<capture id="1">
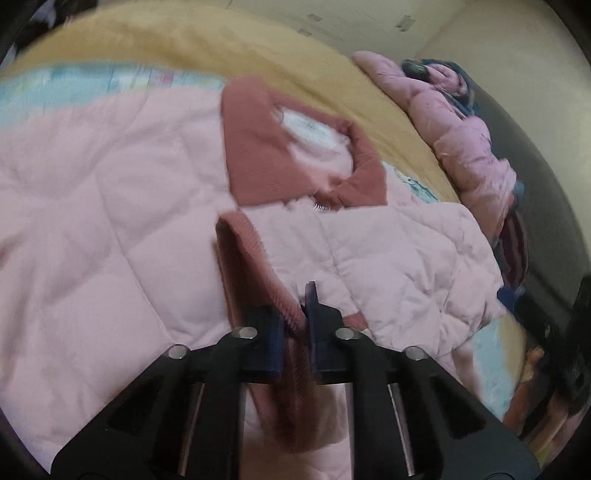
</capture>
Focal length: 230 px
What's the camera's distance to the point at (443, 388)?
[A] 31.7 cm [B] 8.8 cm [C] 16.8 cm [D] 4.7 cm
[D] 4.7 cm
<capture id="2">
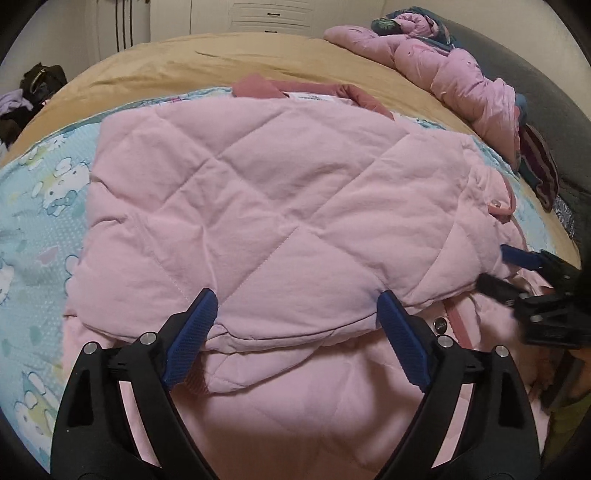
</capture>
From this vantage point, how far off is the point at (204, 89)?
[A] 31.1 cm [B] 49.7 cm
[A] 31.1 cm
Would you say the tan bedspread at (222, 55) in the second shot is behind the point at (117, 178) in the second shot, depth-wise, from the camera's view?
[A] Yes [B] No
[A] Yes
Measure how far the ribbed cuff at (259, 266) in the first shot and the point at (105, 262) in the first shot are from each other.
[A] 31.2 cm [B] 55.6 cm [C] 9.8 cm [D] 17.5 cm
[C] 9.8 cm
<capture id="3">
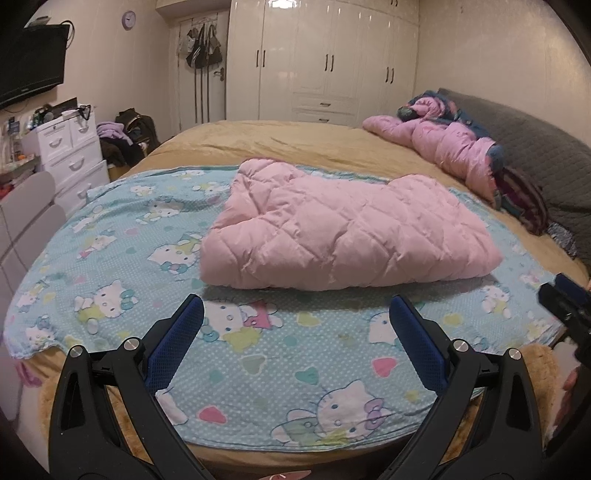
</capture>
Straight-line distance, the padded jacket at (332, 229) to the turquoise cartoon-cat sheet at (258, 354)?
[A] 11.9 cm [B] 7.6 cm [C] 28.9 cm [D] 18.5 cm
[D] 18.5 cm
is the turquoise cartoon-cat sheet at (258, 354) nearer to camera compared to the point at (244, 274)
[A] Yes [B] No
[A] Yes
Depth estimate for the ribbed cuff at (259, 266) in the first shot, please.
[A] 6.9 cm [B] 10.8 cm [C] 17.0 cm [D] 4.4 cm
[B] 10.8 cm
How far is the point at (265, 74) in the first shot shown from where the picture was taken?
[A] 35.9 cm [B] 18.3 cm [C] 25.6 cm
[A] 35.9 cm
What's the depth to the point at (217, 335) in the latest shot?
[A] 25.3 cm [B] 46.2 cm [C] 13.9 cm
[A] 25.3 cm
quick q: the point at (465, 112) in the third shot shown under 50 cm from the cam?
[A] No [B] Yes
[A] No
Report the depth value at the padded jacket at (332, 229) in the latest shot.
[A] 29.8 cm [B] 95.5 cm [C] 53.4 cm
[A] 29.8 cm
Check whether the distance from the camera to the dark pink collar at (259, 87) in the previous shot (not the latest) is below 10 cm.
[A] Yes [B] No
[B] No
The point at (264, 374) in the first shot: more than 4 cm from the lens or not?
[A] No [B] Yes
[B] Yes
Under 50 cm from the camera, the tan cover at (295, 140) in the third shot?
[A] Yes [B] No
[B] No
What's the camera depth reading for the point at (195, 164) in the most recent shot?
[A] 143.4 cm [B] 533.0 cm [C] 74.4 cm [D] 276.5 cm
[C] 74.4 cm
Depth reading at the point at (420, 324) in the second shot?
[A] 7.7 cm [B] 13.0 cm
[A] 7.7 cm
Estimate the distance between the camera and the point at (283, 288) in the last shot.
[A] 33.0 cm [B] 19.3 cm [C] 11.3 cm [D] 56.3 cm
[A] 33.0 cm
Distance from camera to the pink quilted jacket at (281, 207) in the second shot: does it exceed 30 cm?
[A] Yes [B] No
[B] No
